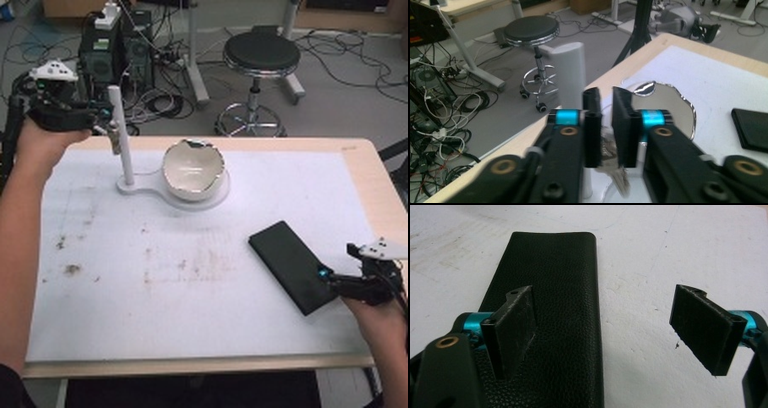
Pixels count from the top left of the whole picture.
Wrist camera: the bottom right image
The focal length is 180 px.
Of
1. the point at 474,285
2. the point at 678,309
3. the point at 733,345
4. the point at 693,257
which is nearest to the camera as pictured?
the point at 733,345

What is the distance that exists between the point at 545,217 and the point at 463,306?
6.67 inches

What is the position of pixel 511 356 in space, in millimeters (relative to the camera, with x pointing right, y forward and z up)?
(-31, 74, -20)

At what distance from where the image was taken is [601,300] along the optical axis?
6.67 inches

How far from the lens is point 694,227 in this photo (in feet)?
0.815

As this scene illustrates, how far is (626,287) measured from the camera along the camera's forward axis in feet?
0.590

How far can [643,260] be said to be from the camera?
205 millimetres

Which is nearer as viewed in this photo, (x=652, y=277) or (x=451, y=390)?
(x=451, y=390)

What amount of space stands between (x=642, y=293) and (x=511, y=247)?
13.9cm

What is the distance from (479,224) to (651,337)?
26.2cm

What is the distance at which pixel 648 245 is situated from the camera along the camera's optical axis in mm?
223

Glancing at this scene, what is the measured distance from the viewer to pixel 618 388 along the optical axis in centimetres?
12.4

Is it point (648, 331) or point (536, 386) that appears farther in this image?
point (648, 331)

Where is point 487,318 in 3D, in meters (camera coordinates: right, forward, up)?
(-0.039, 0.070, -0.004)

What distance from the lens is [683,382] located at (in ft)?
0.412

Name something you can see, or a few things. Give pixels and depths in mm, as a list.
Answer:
- case [554, 290]: 151 mm

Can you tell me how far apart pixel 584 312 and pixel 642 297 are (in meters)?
0.064

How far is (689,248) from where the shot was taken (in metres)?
0.219
